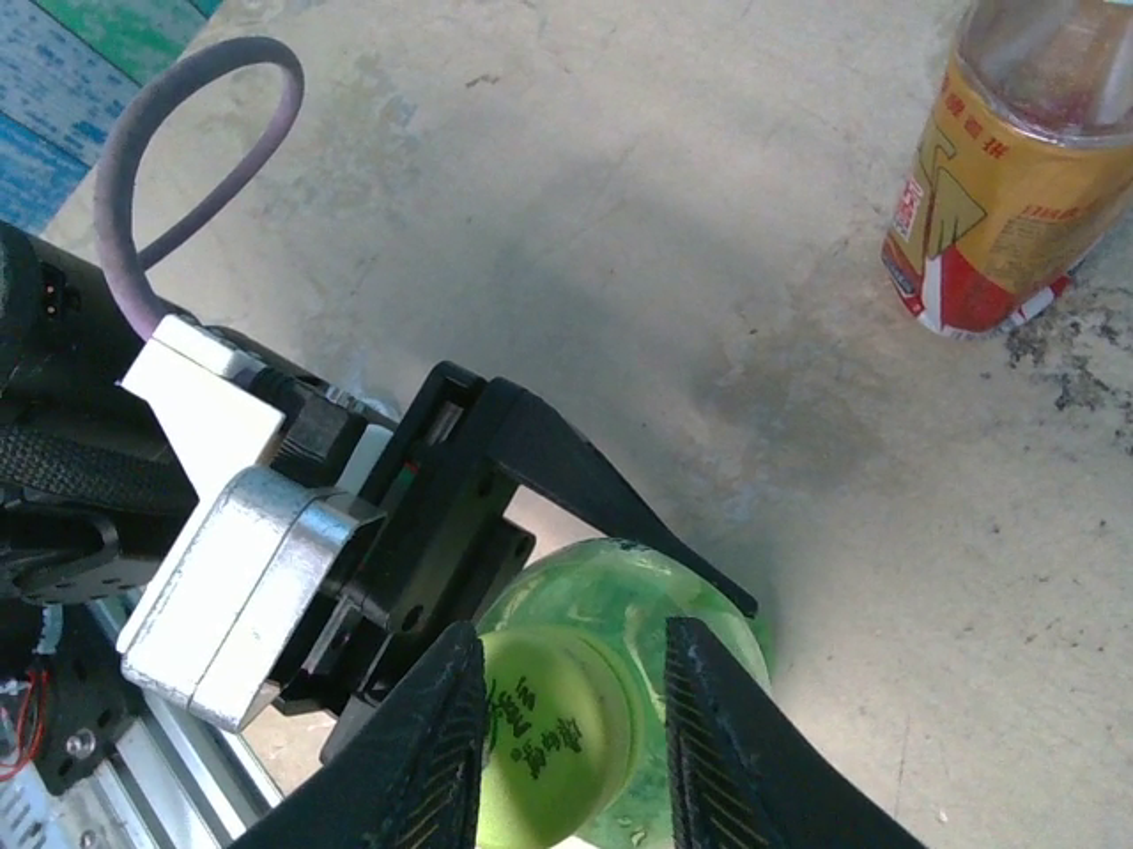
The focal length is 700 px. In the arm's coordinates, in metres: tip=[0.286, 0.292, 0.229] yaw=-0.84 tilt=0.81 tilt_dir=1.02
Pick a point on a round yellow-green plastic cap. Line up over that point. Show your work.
Round yellow-green plastic cap: at (558, 726)
Where the gripper would land: (594, 653)
Gap right in the picture ~ -0.004 m
Gap up in the picture ~ -0.009 m
Picture right, in the arm's axes = (cos(yaw), sin(yaw)) = (cos(-0.84), sin(-0.84)) = (0.667, -0.745)
Picture up, in the arm's axes = (-sin(yaw), cos(yaw)) = (0.745, 0.667)
Move = gap right * picture right + gap up * picture up = -0.004 * (0.667, -0.745) + (-0.009) * (0.745, 0.667) = (-0.009, -0.003) m
Goal = tip + move = (0.286, 0.292) + (-0.009, -0.003) = (0.277, 0.289) m
Distance to move = sqrt((-0.009)**2 + (-0.003)**2) = 0.009 m
Lined up to begin with (within 0.02 m)? 0.009 < 0.02, so yes
